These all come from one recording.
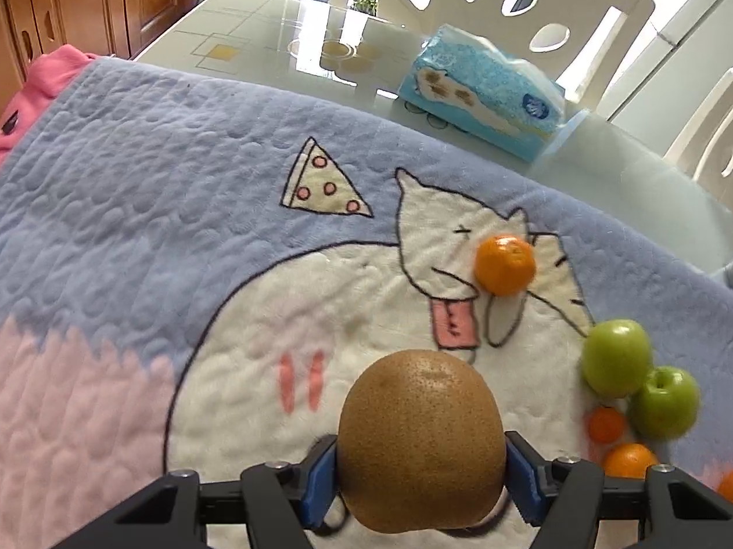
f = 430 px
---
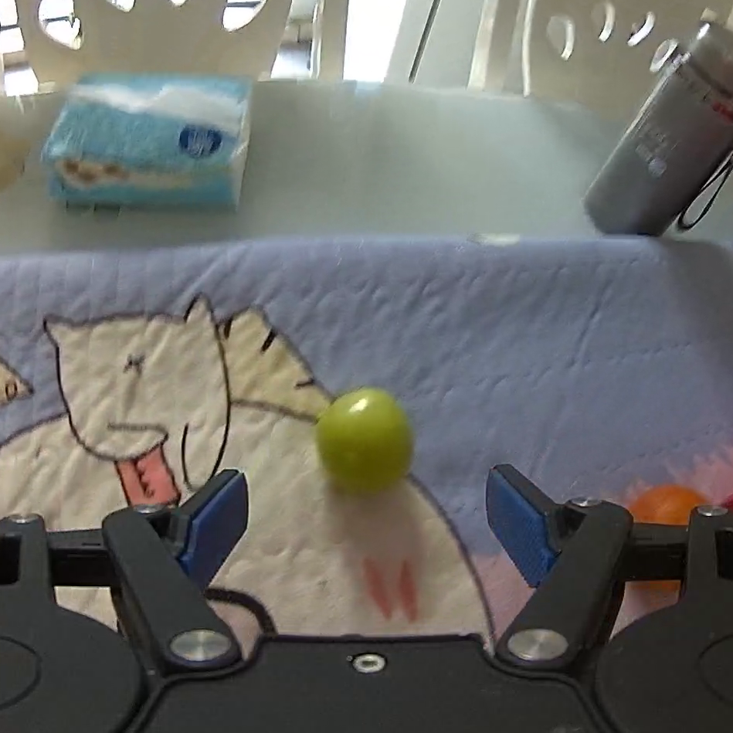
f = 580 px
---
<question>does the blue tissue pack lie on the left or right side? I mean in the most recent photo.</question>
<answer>left</answer>
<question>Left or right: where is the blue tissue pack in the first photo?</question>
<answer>right</answer>
